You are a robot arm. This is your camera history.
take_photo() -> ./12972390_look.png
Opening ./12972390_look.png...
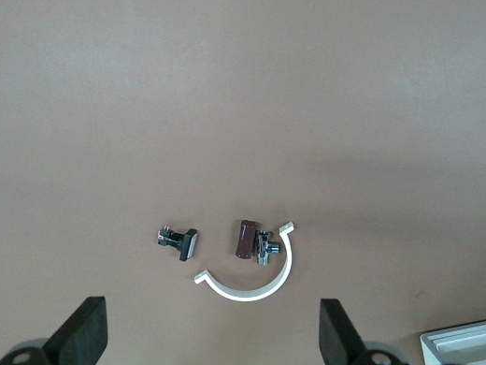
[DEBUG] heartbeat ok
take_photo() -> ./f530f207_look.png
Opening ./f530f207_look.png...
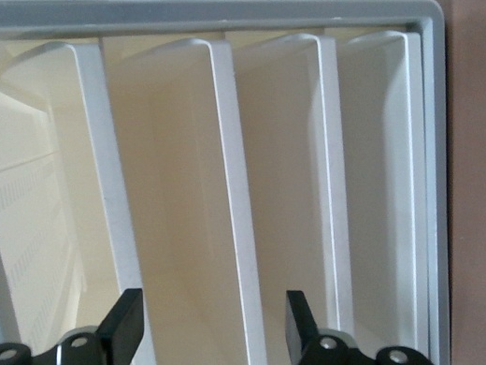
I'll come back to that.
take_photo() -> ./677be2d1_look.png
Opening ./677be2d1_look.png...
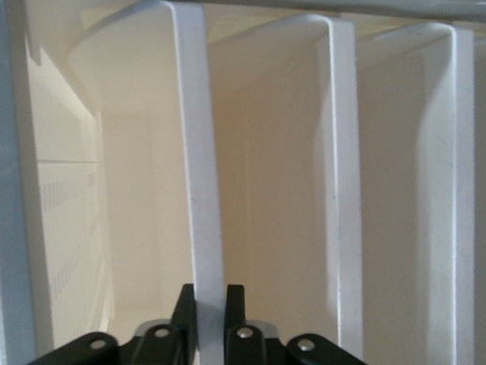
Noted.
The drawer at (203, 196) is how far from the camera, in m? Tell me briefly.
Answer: 0.132 m, roughly.
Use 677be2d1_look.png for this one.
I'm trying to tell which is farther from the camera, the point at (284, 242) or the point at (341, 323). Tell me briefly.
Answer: The more distant is the point at (284, 242).
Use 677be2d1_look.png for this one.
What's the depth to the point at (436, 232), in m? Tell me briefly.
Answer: Close to 0.196 m.
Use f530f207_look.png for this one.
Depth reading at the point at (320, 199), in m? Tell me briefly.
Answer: Looks like 0.249 m.
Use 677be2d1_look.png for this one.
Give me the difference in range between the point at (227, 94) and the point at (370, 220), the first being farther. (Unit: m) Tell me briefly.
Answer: Looks like 0.048 m.
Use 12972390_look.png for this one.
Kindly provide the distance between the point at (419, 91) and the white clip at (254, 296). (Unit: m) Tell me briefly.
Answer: That's roughly 0.438 m.
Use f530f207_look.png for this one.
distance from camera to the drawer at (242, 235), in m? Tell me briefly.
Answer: Close to 0.210 m.
